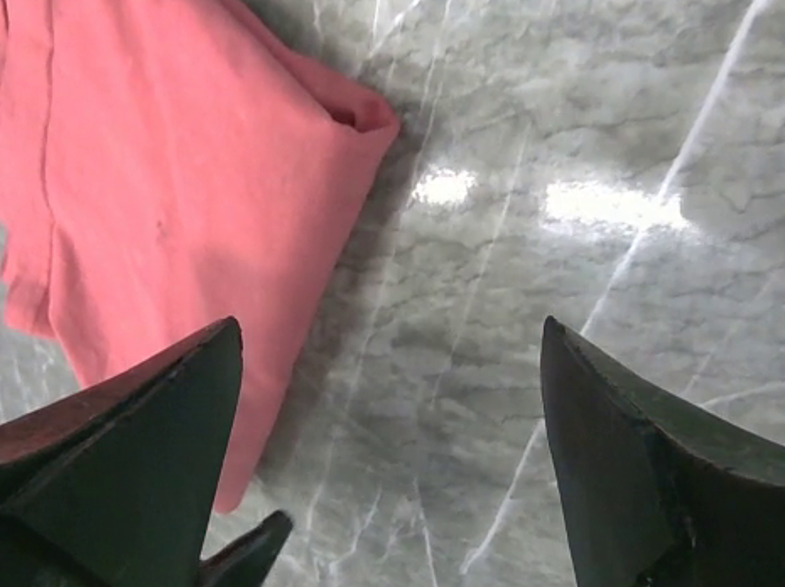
how far in front of the tool tip is the red cloth at (x=174, y=166), along the approach
(A) 110 mm
(B) 549 mm
(C) 189 mm
(D) 322 mm
A
The gripper needs to line up with the red cloth at (x=174, y=166); what side-to-side move does that take?
(A) right by 88 mm
(B) left by 88 mm
B
